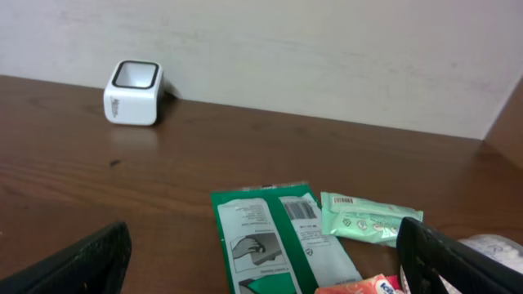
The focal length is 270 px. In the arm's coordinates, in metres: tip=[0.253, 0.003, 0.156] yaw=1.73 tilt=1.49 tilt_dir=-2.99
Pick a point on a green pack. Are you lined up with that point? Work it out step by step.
Green pack: pixel (283, 260)
Going straight down, the gripper lands: below the image
Error right in the image: about 0.040 m
Error up in the image: about 0.110 m
Image right, in the arm's axes = (cos(yaw), sin(yaw)) = (cos(1.73), sin(1.73)) = (-0.159, 0.987)
Image up, in the arm's axes = (-sin(yaw), cos(yaw)) = (-0.987, -0.159)
Move = error right * image right + error up * image up = 0.040 * (-0.159, 0.987) + 0.110 * (-0.987, -0.159) = (-0.115, 0.022) m
Goal = tip + move = (0.253, 0.003) + (-0.115, 0.022) = (0.138, 0.025) m
Distance to move = sqrt((-0.115)^2 + 0.022^2) = 0.117 m
Lined up (within 0.02 m)? 0.117 >= 0.02, so no
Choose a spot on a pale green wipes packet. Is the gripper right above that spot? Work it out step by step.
Pale green wipes packet: pixel (362, 220)
Going straight down, the gripper lands: below the image
Error right in the image: about 0.137 m
Error up in the image: about 0.166 m
Image right, in the arm's axes = (cos(yaw), sin(yaw)) = (cos(1.73), sin(1.73)) = (-0.159, 0.987)
Image up, in the arm's axes = (-sin(yaw), cos(yaw)) = (-0.987, -0.159)
Move = error right * image right + error up * image up = 0.137 * (-0.159, 0.987) + 0.166 * (-0.987, -0.159) = (-0.186, 0.109) m
Goal = tip + move = (0.253, 0.003) + (-0.186, 0.109) = (0.067, 0.112) m
Distance to move = sqrt((-0.186)^2 + 0.109^2) = 0.216 m
Lined up (within 0.02 m)? 0.216 >= 0.02, so no
